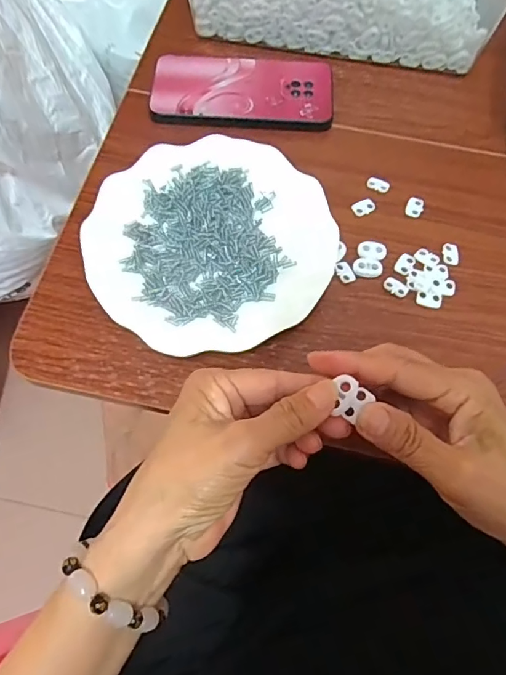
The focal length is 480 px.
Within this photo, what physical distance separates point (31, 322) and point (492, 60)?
1.614 feet

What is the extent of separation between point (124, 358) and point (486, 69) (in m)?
0.44

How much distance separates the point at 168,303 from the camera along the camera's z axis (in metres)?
0.35

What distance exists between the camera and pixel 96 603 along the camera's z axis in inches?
8.38

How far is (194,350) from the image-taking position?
32.8 cm

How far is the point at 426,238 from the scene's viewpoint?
39.3cm

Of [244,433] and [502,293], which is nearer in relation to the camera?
[244,433]

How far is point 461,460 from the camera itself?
0.23 metres

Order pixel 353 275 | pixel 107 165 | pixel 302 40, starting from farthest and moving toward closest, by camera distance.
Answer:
pixel 302 40 > pixel 107 165 > pixel 353 275

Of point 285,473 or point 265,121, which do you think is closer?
point 265,121

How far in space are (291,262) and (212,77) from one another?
20.5 centimetres

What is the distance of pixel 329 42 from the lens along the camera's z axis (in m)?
0.46

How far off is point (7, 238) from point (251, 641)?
2.007ft

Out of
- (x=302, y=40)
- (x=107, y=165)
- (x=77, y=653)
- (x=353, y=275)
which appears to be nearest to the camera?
(x=77, y=653)

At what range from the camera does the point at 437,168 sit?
424mm

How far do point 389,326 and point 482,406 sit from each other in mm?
127

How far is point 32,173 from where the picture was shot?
66.8 cm

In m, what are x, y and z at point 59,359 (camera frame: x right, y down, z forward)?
(-0.139, 0.016, 0.349)

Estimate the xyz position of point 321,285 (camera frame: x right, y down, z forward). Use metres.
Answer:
(0.050, -0.038, 0.353)

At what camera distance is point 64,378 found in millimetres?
344

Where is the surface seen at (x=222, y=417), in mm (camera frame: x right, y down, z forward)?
(-16, 41, 248)

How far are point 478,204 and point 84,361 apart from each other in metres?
0.34

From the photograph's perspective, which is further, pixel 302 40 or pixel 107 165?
pixel 302 40
